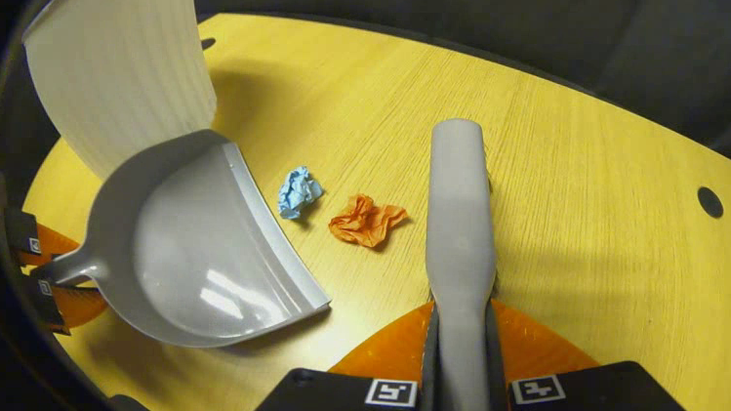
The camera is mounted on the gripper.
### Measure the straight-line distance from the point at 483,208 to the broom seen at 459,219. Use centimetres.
1.4 centimeters

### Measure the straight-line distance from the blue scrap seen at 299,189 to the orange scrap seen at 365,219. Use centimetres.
6.2 centimeters

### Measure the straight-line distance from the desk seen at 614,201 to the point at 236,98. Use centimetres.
44.6 centimeters

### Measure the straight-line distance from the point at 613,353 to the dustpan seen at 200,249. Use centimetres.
34.7 centimeters

